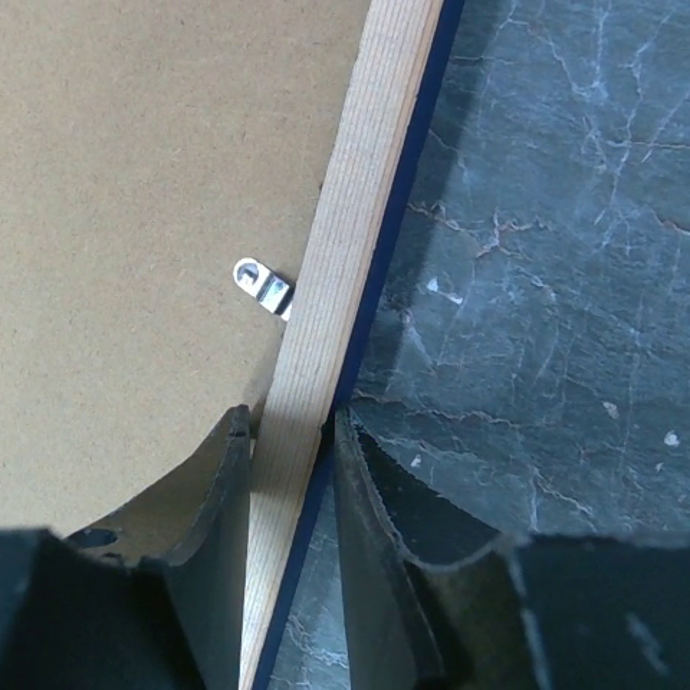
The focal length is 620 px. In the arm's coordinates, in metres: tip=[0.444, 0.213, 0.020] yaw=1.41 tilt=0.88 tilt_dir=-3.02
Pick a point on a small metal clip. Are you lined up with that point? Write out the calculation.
Small metal clip: pixel (262, 283)
Spot straight below the gripper: (304, 413)
Offset right in the picture ~ -0.008 m
Offset up in the picture ~ 0.032 m
Picture right, in the arm's axes = (cos(yaw), sin(yaw)) = (cos(1.41), sin(1.41)) = (0.160, 0.987)
Picture up, in the arm's axes = (-sin(yaw), cos(yaw)) = (-0.987, 0.160)
Move = offset right * picture right + offset up * picture up = -0.008 * (0.160, 0.987) + 0.032 * (-0.987, 0.160) = (-0.033, -0.003) m
Goal = tip + move = (0.444, 0.213) + (-0.033, -0.003) = (0.411, 0.210) m
Length of the move = sqrt((-0.033)**2 + (-0.003)**2) = 0.033 m
Lined up (within 0.02 m)? 0.033 >= 0.02, so no
